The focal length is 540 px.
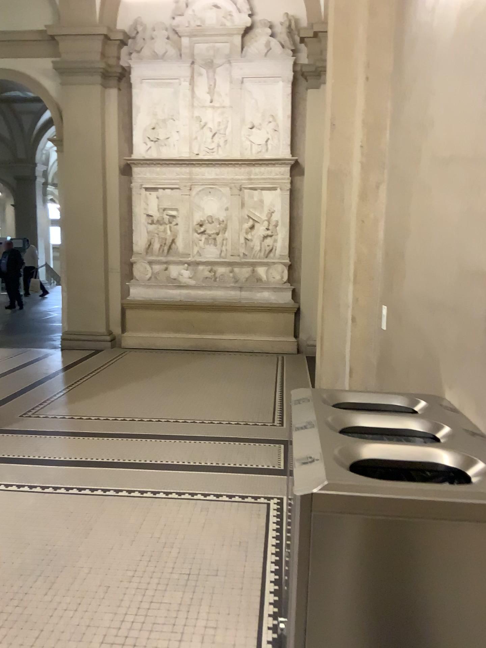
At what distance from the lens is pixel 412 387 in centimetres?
251

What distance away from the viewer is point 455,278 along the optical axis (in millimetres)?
1915

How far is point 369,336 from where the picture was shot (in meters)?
3.47

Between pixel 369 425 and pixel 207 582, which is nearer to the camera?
pixel 369 425

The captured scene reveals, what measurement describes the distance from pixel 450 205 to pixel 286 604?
5.52ft

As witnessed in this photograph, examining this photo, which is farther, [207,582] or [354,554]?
[207,582]

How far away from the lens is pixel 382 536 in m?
1.19

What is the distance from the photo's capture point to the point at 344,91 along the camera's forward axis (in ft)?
11.3

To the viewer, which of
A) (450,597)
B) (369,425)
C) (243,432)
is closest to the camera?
(450,597)

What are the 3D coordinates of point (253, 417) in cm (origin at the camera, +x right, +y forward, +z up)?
(8, 479, -85)

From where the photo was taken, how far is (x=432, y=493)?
1.22 metres

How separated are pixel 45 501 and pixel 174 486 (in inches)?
31.3

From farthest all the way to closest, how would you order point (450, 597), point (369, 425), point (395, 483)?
point (369, 425)
point (395, 483)
point (450, 597)

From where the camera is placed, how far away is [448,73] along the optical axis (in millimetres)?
2076

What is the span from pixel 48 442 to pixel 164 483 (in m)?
1.22

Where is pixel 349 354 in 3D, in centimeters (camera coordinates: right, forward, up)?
(70, 360, -22)

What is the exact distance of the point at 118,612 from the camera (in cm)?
229

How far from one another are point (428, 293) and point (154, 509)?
6.68ft

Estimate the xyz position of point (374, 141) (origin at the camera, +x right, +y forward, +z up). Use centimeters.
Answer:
(80, 332, 111)

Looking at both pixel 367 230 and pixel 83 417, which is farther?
pixel 83 417

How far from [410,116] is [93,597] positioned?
269 centimetres

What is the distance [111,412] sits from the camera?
4.86 meters

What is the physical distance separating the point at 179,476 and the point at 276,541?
41.4 inches
